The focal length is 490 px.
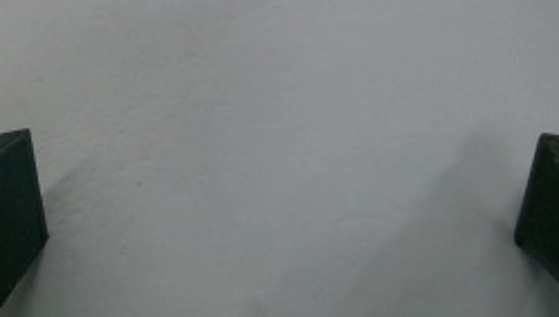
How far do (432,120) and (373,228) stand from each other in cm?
2.9

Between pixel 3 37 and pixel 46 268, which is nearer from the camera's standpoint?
pixel 46 268

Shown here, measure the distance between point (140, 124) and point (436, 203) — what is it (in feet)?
0.21

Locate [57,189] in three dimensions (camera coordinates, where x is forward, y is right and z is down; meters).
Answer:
(0.096, -0.045, 0.006)

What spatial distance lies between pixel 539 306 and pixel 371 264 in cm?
3.3

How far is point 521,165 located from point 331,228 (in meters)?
0.04

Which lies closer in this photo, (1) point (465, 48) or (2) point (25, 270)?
(2) point (25, 270)

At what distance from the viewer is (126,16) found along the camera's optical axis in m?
0.12

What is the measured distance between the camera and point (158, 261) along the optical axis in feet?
0.30

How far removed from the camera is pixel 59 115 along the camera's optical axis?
0.10 metres

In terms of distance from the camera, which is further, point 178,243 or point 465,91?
point 465,91

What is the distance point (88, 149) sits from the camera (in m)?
0.10

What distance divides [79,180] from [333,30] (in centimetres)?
6.8

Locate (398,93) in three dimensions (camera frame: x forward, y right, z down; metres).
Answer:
(0.113, 0.027, -0.015)

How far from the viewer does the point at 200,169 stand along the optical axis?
0.330ft

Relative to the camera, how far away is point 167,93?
108 millimetres

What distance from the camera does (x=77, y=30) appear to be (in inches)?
4.44

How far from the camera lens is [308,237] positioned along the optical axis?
0.318ft

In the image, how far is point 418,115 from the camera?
11.1 cm

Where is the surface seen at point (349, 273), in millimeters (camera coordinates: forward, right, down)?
(95, 13, 22)
